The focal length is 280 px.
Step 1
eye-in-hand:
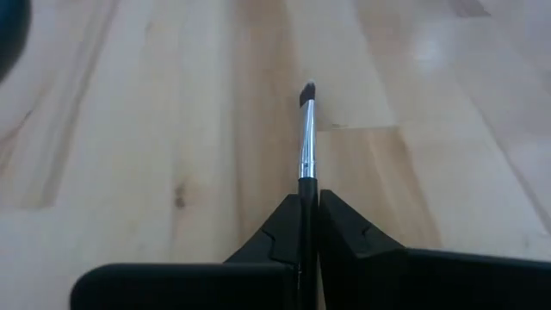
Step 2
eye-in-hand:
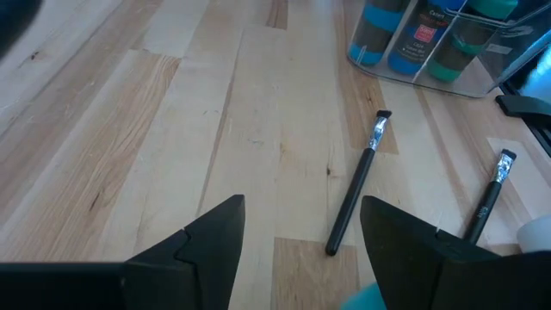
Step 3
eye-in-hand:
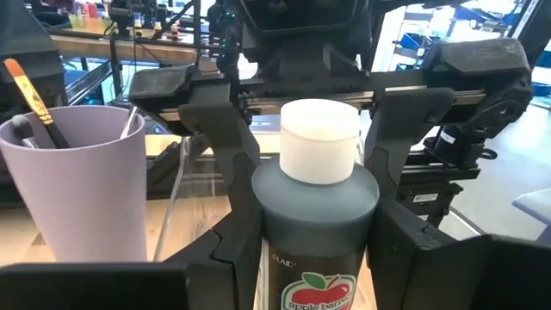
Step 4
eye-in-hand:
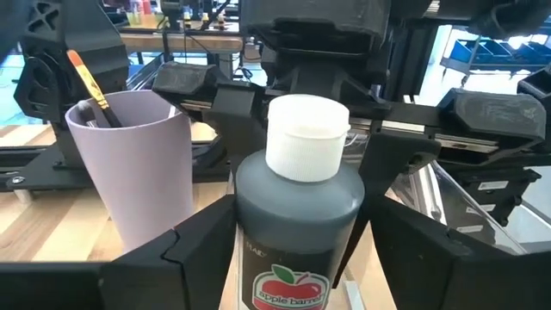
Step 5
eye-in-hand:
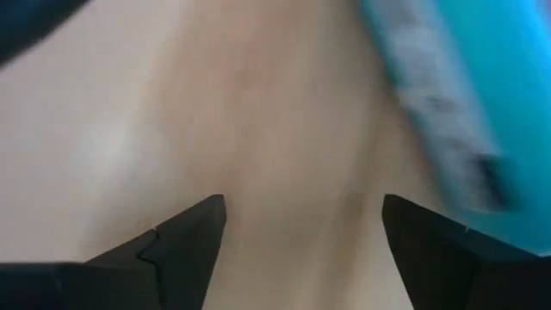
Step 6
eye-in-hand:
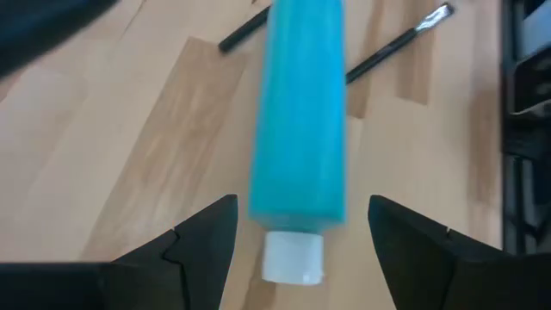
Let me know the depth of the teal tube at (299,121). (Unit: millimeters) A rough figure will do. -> 135 mm
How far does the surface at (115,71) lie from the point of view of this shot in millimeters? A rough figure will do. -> 184 mm
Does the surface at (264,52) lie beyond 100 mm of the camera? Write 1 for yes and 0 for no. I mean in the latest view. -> 1
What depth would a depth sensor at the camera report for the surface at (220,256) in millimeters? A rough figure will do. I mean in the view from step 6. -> 84 mm
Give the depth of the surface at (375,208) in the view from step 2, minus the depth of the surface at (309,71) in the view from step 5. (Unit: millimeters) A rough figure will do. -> -32 mm
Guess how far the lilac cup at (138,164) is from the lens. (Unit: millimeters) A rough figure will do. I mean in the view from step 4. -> 171 mm
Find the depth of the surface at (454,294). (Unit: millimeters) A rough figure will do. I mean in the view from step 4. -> 62 mm
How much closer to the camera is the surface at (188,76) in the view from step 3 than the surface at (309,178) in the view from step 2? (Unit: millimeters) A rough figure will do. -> 44 mm
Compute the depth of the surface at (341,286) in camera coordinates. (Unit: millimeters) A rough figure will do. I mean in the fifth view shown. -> 117 mm
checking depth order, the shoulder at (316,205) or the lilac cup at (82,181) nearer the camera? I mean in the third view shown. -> The shoulder
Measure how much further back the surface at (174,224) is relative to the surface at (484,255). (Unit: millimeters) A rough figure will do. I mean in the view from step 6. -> 95 mm
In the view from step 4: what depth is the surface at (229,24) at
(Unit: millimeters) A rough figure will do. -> 1785 mm
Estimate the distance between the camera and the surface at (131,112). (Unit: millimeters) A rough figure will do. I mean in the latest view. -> 176 mm
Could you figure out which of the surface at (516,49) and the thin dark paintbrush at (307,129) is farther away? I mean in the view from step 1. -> The surface at (516,49)
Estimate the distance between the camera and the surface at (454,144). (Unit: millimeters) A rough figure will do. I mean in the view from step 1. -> 116 mm
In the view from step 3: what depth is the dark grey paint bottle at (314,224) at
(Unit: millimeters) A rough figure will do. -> 79 mm
